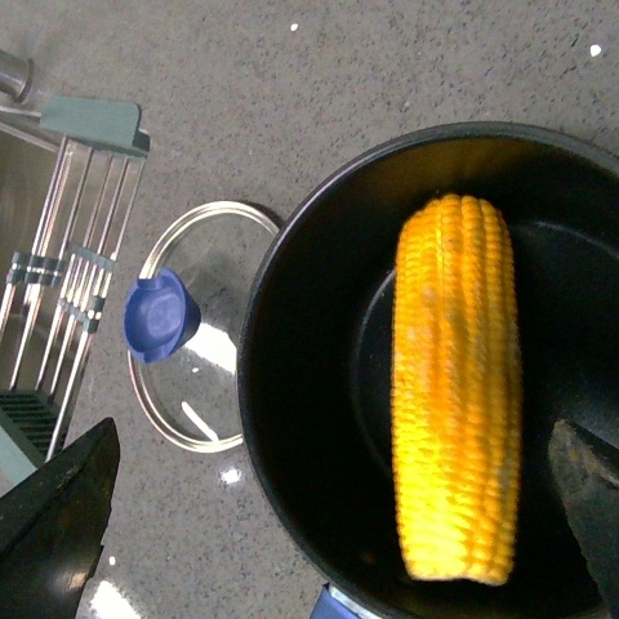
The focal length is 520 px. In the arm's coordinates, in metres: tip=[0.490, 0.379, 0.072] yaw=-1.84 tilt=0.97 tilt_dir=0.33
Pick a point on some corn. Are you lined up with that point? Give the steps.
Corn: pixel (455, 364)
Going straight down, the gripper lands at: (507, 433)
Offset right in the image ≈ -0.013 m
Offset up in the image ≈ 0.026 m
Image right, in the arm's axes = (cos(yaw), sin(yaw)) = (cos(-1.84), sin(-1.84)) = (-0.266, -0.964)
Image up, in the arm's axes = (-sin(yaw), cos(yaw)) = (0.964, -0.266)
Move = offset right * image right + offset up * image up = -0.013 * (-0.266, -0.964) + 0.026 * (0.964, -0.266) = (0.029, 0.006) m
Target = tip + move = (0.490, 0.379) + (0.029, 0.006) = (0.519, 0.385) m
Distance to move = sqrt(0.029^2 + 0.006^2) = 0.030 m
Lined up (within 0.02 m)? 0.030 >= 0.02, so no
